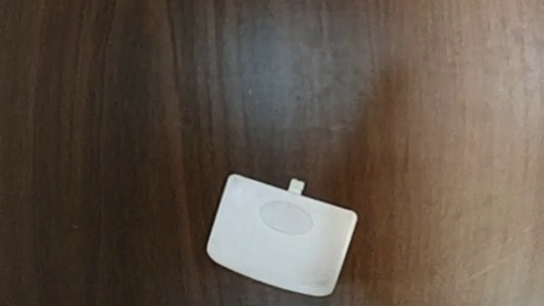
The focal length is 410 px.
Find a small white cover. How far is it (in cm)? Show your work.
Pixel: (282, 238)
Edge pixels: (218, 211), (345, 253)
Apparent size = √((345 − 218)² + (253 − 211)²) = 134 px
True size ≈ 4.8 cm
Distance = focal length × true size ÷ apparent size = 410 × 4.8 ÷ 134 = 14.7 cm
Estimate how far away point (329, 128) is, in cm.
14.7
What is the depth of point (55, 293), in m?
0.16
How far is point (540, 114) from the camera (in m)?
0.14
